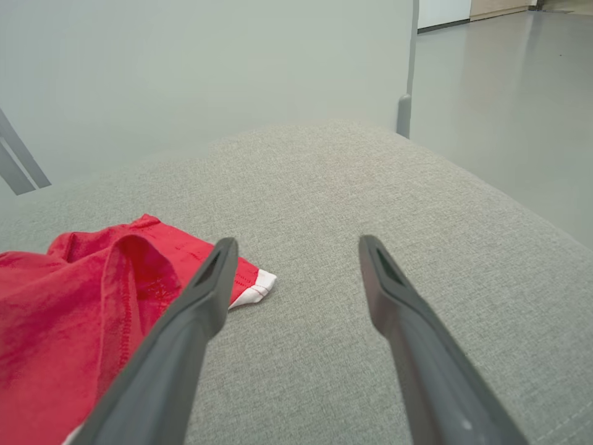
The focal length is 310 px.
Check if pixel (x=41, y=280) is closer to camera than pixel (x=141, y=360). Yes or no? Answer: no
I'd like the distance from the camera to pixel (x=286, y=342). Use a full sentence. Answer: The depth of pixel (x=286, y=342) is 19.1 centimetres.
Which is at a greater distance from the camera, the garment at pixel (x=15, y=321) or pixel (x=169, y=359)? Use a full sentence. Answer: As for the garment at pixel (x=15, y=321) and pixel (x=169, y=359), the farther away is the garment at pixel (x=15, y=321).
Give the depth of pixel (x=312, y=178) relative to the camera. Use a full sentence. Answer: Pixel (x=312, y=178) has a depth from the camera of 33.1 centimetres.
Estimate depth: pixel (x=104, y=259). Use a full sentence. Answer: The camera sees pixel (x=104, y=259) at a depth of 18.1 centimetres.
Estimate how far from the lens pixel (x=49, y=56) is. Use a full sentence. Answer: The camera's distance to pixel (x=49, y=56) comes out to 55.3 centimetres.
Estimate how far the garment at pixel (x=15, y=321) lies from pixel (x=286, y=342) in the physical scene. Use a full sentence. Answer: Pixel (x=286, y=342) and the garment at pixel (x=15, y=321) sit about 15.3 centimetres from each other.
